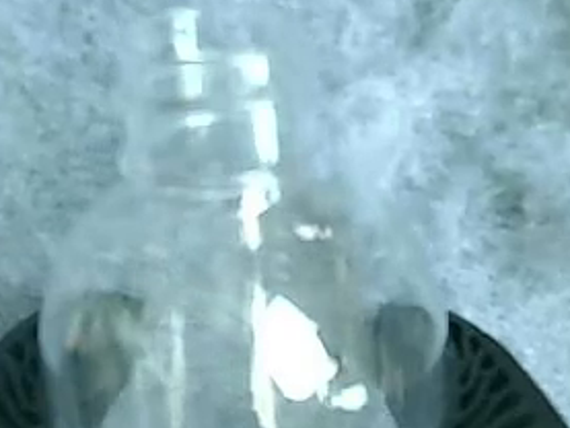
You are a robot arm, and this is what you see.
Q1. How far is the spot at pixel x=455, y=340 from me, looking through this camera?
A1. 111 millimetres.

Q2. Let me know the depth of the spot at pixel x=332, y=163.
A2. 104 millimetres.

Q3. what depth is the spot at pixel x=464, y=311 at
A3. 118 millimetres.

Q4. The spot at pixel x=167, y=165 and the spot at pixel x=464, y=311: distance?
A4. 43 millimetres.

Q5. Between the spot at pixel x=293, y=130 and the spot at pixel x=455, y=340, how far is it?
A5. 33 millimetres.

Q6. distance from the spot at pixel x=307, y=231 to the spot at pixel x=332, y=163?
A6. 8 millimetres.

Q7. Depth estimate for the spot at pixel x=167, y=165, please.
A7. 101 millimetres.

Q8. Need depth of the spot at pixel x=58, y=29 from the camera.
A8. 102 millimetres.

